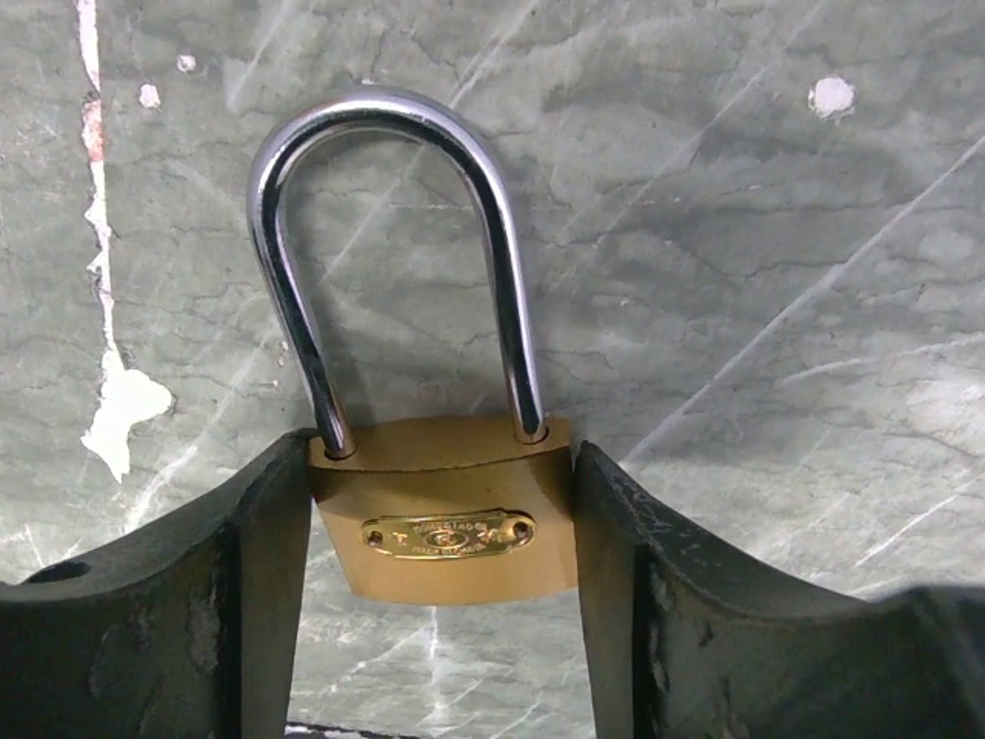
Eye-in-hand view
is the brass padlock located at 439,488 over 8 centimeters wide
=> no
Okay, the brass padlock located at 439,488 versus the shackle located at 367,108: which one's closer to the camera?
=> The shackle is closest.
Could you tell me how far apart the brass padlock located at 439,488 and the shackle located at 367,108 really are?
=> Around 7.2 centimeters, point to point.
